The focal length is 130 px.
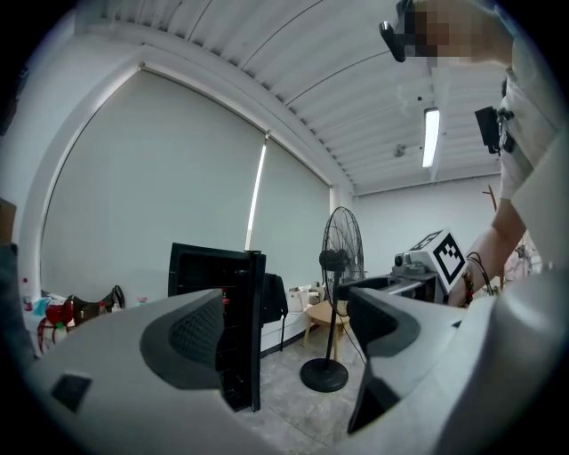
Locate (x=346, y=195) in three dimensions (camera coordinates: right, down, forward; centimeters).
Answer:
(144.3, -76.8, 304.6)

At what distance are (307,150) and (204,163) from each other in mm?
1582

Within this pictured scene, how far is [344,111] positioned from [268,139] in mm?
1156

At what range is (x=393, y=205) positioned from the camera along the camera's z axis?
9.240 ft

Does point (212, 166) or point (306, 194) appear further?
point (306, 194)

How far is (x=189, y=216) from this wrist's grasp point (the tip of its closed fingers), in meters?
1.142

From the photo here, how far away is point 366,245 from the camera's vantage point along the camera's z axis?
3.062 m

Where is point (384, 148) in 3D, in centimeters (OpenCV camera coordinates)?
(178.2, -142.3, 192.2)

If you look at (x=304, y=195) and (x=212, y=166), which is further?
(x=304, y=195)

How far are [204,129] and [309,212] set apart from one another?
179.6 centimetres

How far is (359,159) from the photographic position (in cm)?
235.2

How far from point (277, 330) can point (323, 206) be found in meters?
2.118

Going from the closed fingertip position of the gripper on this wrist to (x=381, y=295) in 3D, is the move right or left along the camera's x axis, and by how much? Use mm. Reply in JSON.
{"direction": "right", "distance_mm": 46}

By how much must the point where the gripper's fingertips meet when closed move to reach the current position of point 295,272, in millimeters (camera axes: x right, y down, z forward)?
(115, 572, 1664)

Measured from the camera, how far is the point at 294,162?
2003 millimetres

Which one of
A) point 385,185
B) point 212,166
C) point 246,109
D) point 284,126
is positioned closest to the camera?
point 212,166

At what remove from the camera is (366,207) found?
3260 mm

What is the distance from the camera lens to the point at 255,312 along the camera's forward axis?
56.7 cm

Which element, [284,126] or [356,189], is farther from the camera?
[356,189]

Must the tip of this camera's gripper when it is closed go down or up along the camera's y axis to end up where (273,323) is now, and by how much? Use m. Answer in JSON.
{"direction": "down", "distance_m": 0.899}

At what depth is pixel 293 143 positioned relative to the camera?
5.986 ft

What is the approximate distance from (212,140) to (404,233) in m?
3.911

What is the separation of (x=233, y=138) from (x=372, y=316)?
1690 mm

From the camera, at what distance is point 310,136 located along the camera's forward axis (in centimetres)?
190.3

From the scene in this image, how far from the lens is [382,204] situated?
9.836 ft

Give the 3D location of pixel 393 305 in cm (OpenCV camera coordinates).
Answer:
(4.9, 3.6, 4.7)

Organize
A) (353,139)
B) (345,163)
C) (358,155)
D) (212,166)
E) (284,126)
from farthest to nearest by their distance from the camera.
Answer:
1. (345,163)
2. (358,155)
3. (353,139)
4. (284,126)
5. (212,166)
